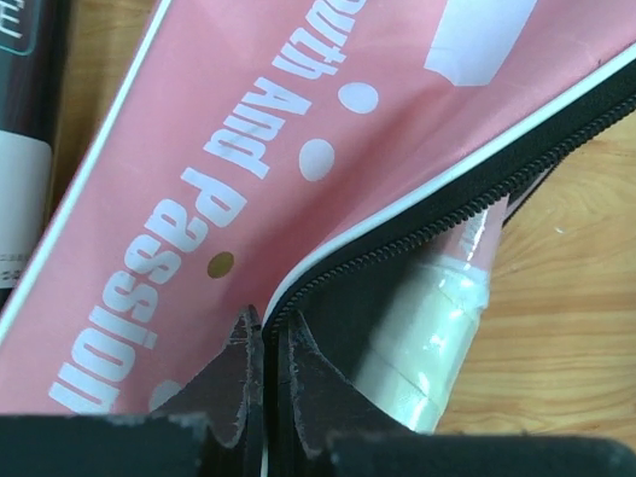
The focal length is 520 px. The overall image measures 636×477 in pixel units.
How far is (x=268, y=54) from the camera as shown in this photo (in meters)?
0.169

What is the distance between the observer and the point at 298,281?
122mm

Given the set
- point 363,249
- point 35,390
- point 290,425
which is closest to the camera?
point 290,425

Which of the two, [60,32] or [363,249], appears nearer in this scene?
[363,249]

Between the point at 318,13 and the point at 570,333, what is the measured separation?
0.180 meters

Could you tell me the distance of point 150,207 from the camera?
0.158 metres

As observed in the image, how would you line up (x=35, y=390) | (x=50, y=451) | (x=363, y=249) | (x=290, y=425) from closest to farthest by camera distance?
1. (x=50, y=451)
2. (x=290, y=425)
3. (x=363, y=249)
4. (x=35, y=390)

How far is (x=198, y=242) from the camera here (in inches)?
6.29

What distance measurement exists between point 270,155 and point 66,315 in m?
0.079

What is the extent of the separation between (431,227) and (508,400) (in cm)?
14.9

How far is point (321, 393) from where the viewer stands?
86 millimetres

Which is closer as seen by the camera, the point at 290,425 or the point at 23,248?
the point at 290,425

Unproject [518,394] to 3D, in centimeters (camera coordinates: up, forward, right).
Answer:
(-7.0, 24.0, 9.0)

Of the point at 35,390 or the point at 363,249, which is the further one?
the point at 35,390

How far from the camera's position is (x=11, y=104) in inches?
5.53

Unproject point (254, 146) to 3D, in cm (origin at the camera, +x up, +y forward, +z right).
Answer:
(2.9, 16.3, -2.0)

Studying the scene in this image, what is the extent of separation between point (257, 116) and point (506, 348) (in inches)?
6.03

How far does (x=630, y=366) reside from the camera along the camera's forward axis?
254mm

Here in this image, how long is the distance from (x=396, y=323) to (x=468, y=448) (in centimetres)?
10.9

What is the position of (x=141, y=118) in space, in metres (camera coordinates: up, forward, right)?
(0.038, 0.162, -0.056)

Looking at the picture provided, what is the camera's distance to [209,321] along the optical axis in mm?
158

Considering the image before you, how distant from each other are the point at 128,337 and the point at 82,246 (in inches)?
1.23

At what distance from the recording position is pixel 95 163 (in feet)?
0.522
